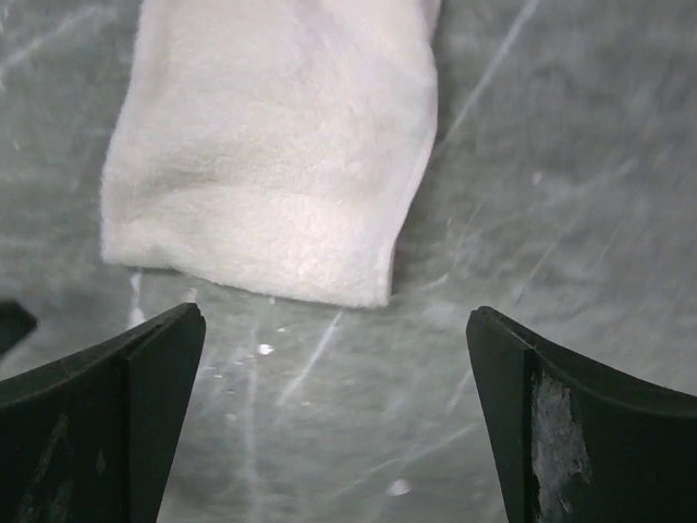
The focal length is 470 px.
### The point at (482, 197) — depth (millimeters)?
241 mm

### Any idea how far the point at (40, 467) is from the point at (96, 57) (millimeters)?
270 mm

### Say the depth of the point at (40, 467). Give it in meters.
0.073 m

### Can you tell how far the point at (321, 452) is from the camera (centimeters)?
26.7 cm

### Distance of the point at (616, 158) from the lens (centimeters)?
22.8 cm

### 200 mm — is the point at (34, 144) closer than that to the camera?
no

